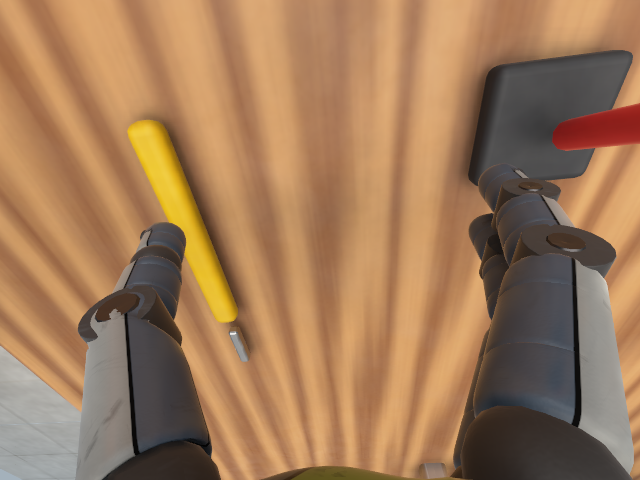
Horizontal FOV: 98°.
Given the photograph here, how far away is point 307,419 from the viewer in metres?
0.398

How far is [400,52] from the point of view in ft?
0.513

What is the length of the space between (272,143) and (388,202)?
3.68 inches

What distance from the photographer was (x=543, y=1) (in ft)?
0.471

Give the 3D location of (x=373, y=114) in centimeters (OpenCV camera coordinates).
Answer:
(3.4, -7.9, 17.4)

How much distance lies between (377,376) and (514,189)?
0.305m

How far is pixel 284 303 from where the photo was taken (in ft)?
0.880

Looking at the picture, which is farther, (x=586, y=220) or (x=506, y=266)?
(x=586, y=220)

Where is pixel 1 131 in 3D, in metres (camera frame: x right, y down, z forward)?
(-0.210, -0.071, 0.182)

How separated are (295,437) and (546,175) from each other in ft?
1.539

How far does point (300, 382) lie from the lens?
0.345 metres

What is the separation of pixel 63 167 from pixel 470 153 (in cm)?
28.3

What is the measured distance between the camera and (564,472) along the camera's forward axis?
32 mm

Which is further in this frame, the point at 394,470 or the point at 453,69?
the point at 394,470

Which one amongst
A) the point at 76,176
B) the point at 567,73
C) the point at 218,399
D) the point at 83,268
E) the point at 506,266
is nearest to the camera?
the point at 506,266

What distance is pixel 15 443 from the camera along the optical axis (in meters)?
2.495

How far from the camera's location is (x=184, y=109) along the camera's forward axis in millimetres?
174

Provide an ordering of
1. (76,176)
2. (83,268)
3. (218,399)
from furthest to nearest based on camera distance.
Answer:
(218,399), (83,268), (76,176)

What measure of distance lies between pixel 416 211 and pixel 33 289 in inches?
13.96

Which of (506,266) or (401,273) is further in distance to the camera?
(401,273)

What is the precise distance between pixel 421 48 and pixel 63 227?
28.9 centimetres

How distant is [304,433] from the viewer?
1.389 ft

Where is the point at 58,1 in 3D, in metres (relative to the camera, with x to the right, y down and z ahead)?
(-0.138, -0.125, 0.146)
